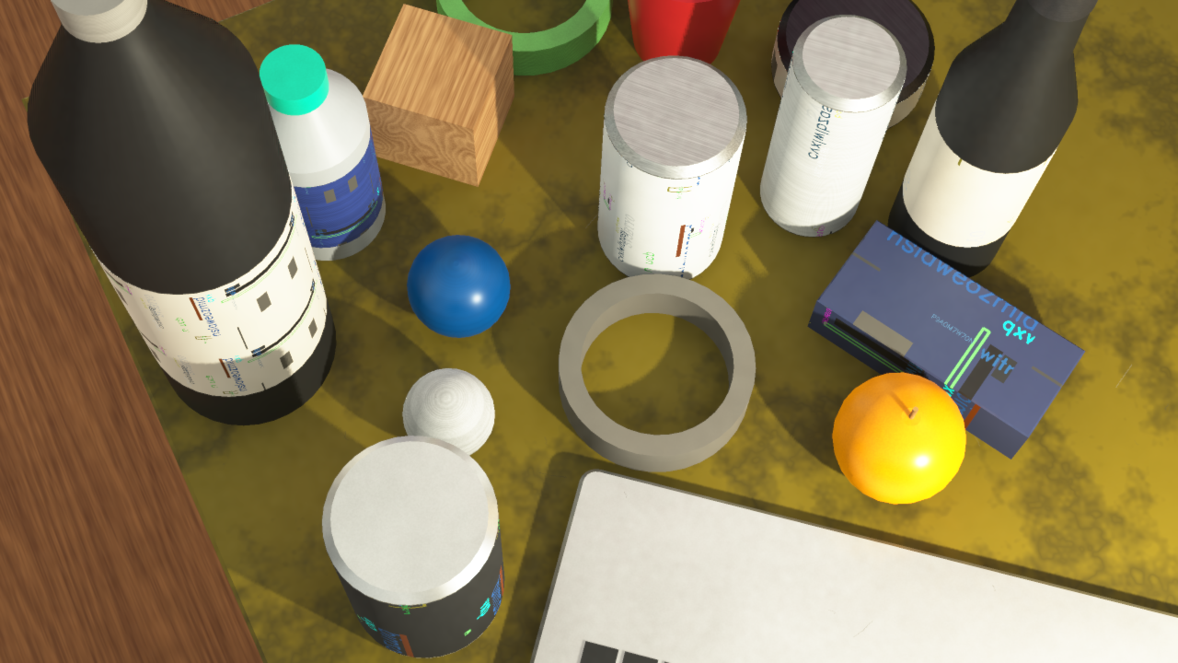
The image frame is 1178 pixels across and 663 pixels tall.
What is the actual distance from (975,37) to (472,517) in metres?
0.43

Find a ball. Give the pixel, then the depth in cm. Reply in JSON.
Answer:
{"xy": [450, 409], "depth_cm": 76.3}

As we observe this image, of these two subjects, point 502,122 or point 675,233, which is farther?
point 502,122

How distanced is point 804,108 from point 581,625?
10.37 inches

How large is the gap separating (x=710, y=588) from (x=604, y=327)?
0.484ft

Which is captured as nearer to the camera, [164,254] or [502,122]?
[164,254]

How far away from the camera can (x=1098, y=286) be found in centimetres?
84.6

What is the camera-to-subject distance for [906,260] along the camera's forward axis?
81.2 centimetres

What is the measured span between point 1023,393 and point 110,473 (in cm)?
103.3

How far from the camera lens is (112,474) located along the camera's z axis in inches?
61.32

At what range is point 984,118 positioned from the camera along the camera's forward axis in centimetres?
71.3

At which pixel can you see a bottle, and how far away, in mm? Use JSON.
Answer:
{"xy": [186, 202], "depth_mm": 597}

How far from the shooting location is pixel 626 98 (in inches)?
29.26

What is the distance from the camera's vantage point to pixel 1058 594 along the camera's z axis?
766 mm

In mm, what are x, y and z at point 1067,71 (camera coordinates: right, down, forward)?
(207, -112, 695)

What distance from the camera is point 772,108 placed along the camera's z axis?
2.904 feet

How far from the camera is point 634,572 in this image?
76.6 cm

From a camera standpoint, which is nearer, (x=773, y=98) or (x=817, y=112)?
(x=817, y=112)

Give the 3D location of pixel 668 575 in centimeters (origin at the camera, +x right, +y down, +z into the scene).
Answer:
(3.8, 11.6, 76.6)
